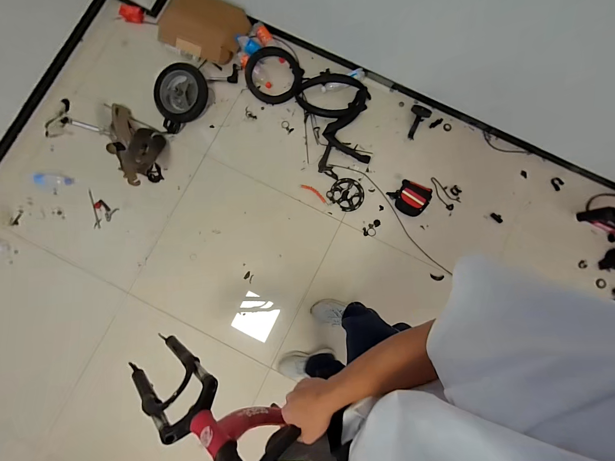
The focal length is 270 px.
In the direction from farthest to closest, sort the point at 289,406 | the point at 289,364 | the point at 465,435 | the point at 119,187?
the point at 119,187 > the point at 289,364 > the point at 289,406 > the point at 465,435

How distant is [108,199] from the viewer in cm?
141.0

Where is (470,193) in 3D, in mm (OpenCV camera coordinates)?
(841, -191, 1413)

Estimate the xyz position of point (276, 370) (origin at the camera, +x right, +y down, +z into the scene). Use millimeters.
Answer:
(-144, 641, 1256)

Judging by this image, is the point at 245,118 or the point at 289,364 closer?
the point at 289,364

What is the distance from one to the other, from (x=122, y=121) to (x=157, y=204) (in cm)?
44.1

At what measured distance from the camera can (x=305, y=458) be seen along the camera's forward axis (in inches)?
26.99

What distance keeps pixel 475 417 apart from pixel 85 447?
6.171 feet

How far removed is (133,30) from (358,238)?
1.67m

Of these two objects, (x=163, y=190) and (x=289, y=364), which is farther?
(x=163, y=190)

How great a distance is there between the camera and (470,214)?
1.42m

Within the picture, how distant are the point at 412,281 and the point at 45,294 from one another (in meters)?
1.84

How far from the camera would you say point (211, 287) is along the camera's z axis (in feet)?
4.43

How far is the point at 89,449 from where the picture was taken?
1321 millimetres

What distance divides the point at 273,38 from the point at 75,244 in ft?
4.88

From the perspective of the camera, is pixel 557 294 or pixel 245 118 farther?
pixel 245 118

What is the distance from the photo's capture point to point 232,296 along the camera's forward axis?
4.430 ft

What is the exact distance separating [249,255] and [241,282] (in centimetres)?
13.8

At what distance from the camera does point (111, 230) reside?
140.3 cm

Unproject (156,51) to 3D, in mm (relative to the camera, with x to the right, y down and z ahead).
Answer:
(-844, -1001, 1528)

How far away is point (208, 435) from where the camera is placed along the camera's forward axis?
1.785 feet

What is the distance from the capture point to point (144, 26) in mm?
1515

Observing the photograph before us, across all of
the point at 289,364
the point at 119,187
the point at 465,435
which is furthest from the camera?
the point at 119,187
